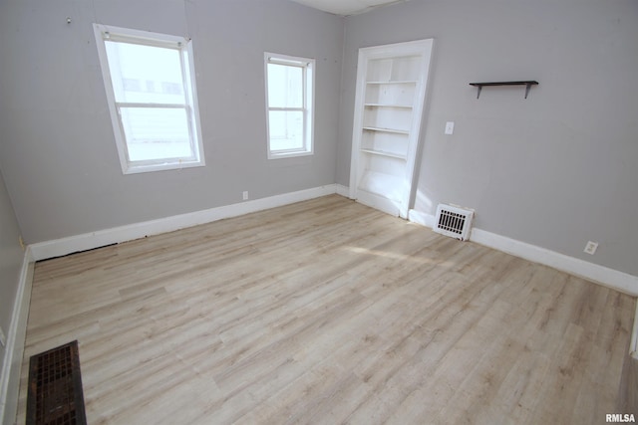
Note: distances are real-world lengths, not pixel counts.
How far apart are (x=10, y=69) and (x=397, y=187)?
165 inches

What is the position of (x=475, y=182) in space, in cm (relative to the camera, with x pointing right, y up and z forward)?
(181, 35, 329)

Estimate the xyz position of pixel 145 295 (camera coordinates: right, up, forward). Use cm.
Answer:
(-141, -67, 230)

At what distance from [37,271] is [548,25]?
510 cm

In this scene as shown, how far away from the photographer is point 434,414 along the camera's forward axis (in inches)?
57.8

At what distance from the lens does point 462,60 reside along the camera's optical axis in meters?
3.13

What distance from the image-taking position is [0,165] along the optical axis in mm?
2396

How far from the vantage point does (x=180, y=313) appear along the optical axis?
6.97 ft

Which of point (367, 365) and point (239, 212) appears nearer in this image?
point (367, 365)

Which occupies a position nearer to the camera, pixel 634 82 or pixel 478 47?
pixel 634 82

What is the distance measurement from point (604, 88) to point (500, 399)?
2.63 meters

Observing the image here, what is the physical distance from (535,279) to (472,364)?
1.47 meters

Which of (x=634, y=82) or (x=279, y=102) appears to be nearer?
(x=634, y=82)

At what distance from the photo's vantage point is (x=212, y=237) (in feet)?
10.9

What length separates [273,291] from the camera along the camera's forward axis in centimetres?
240

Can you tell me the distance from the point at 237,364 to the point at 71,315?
137 centimetres

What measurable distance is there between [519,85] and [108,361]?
4.03 m

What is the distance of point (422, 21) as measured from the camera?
3.36m

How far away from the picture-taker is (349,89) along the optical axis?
4414 millimetres

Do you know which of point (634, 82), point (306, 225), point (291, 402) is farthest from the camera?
point (306, 225)

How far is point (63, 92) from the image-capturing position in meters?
2.50

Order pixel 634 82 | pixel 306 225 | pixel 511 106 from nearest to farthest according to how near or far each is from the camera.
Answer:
pixel 634 82, pixel 511 106, pixel 306 225

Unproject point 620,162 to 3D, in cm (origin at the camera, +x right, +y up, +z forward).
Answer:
(256, 42, 240)
